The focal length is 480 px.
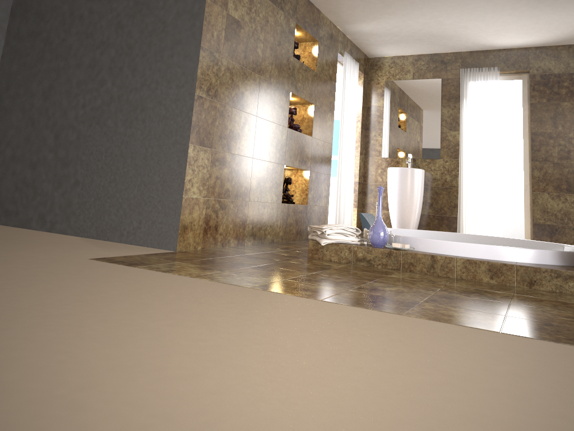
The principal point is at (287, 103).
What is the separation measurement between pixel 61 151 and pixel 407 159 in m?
4.28

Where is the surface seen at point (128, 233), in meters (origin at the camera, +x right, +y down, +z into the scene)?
(-1.12, 0.91, 3.41)

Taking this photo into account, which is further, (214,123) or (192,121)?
(214,123)

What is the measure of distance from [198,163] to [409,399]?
8.46ft

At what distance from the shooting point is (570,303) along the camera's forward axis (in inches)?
92.9

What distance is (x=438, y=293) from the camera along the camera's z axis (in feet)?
7.76

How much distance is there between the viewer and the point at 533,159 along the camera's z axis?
18.9 feet

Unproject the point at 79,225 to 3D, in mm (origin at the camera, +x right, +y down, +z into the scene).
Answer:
(-1561, 911, 3642)

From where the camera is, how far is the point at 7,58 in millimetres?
4502

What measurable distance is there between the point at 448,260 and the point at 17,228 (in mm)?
3271

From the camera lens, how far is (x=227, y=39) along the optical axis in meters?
3.78

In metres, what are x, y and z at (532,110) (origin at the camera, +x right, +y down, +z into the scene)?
(2.99, 0.08, 5.89)

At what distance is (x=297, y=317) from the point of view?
1639mm

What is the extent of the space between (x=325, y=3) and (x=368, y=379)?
14.7 feet

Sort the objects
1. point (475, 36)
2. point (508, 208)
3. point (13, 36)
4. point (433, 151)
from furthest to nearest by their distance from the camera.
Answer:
point (508, 208) > point (433, 151) > point (475, 36) > point (13, 36)

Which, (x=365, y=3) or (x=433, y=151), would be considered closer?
(x=365, y=3)

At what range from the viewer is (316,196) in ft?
17.2

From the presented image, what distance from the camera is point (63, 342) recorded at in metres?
1.19

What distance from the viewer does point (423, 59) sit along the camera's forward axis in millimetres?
6633

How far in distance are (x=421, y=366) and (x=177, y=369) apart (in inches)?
24.1

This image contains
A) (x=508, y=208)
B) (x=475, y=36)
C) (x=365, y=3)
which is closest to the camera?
(x=365, y=3)

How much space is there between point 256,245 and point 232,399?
3165 mm

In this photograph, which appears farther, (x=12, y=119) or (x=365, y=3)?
(x=365, y=3)
